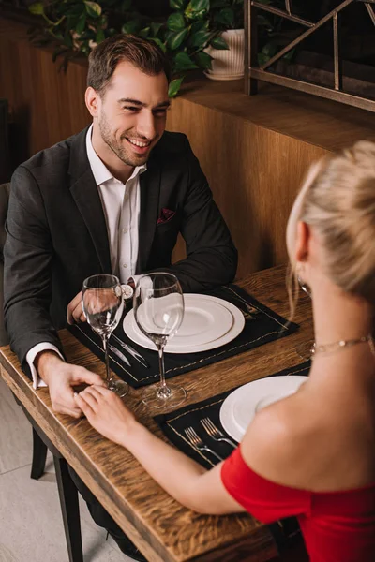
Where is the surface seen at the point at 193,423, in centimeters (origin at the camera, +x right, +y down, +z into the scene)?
(1, 26, 133)

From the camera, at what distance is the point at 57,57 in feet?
12.1

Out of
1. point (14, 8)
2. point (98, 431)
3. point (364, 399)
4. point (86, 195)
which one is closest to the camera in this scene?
point (364, 399)

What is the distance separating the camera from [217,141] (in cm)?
265

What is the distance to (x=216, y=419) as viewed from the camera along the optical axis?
134 centimetres

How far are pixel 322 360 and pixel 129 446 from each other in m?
0.41

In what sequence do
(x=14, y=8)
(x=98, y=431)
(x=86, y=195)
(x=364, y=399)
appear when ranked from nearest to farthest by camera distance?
(x=364, y=399), (x=98, y=431), (x=86, y=195), (x=14, y=8)

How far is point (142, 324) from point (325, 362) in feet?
1.46

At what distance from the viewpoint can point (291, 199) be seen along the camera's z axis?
238 centimetres

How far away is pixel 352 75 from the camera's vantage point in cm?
280

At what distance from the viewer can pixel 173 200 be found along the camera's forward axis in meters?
2.24

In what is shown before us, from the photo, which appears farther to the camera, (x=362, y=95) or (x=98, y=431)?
(x=362, y=95)

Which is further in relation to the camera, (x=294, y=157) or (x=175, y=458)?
(x=294, y=157)

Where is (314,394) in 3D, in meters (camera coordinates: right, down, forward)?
(0.18, 0.16, 1.01)

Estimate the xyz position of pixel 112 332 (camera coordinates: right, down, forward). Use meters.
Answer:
(-0.16, 0.11, 1.54)

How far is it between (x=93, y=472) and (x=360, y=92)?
6.16ft

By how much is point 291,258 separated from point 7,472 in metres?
1.69

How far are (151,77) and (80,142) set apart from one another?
28 centimetres

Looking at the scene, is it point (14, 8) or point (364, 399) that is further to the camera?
point (14, 8)

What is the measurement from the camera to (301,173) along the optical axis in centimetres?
230

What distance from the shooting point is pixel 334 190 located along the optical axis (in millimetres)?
1015

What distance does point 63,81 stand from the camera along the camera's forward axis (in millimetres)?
3693

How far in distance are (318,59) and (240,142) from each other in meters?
0.59
